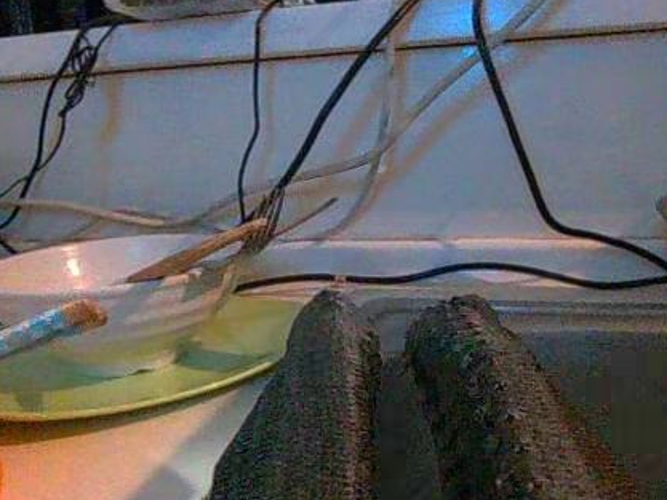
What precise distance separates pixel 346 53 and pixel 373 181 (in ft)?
0.350

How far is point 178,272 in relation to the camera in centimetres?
34.4

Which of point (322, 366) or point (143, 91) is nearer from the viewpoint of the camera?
point (322, 366)

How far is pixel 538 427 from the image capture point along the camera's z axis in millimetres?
67

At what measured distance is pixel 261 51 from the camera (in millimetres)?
548

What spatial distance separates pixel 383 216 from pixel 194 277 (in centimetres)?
23.9

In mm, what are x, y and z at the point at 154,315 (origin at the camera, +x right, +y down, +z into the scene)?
(-97, 36, 352)

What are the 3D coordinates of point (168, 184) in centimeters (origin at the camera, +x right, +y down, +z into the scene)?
(-15.2, -6.0, 60.1)

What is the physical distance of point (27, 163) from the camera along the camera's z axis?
2.113 feet

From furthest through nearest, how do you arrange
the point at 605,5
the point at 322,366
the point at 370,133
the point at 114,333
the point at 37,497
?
the point at 370,133 > the point at 605,5 > the point at 114,333 > the point at 37,497 > the point at 322,366

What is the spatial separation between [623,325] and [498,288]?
105 millimetres

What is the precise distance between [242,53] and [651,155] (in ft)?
1.113

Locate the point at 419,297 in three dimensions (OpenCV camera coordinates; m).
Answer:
(0.067, 0.038, 0.498)

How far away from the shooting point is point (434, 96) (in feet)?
1.574

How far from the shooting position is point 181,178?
1.953ft

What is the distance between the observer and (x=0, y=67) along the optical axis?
2.045ft

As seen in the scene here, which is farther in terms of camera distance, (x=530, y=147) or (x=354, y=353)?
(x=530, y=147)

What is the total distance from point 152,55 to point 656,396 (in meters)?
0.491

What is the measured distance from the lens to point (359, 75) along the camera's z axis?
1.727 feet

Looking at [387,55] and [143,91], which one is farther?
[143,91]

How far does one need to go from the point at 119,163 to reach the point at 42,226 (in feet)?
0.355

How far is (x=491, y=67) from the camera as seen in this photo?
1.434 feet

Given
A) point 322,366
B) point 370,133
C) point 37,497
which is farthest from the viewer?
point 370,133
